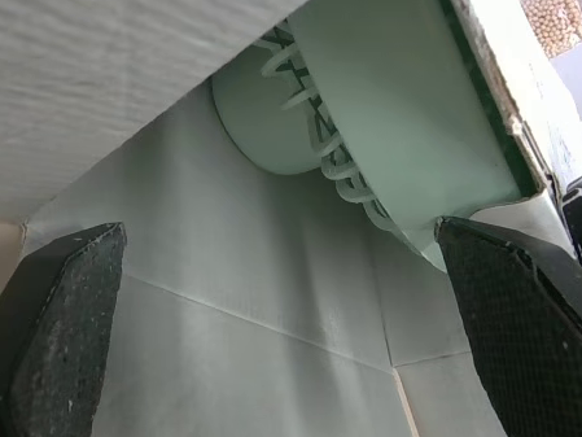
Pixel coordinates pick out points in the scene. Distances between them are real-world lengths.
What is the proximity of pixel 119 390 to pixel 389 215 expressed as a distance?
67mm

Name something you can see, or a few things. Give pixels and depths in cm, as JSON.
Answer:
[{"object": "pale green fan", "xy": [341, 139], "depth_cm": 10.6}]

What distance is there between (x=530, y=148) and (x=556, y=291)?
0.108 ft

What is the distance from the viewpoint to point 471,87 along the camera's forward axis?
0.082 meters

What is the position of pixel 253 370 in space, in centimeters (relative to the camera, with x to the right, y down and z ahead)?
(-1.0, 4.2, 14.1)

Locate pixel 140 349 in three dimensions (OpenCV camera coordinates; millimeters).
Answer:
(-31, 27, 105)

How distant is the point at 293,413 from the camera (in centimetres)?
14.9

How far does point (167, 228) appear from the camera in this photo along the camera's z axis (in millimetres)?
128

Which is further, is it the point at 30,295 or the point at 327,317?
the point at 327,317

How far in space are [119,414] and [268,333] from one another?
0.063 metres

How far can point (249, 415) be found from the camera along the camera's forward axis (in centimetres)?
13.2

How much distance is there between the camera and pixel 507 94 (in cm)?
8.0

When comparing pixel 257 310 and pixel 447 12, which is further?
pixel 257 310

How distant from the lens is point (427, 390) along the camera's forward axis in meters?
0.215

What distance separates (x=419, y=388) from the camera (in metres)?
0.217

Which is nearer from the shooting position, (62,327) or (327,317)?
(62,327)

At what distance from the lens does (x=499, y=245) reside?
0.082 metres

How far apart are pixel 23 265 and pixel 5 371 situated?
21 millimetres
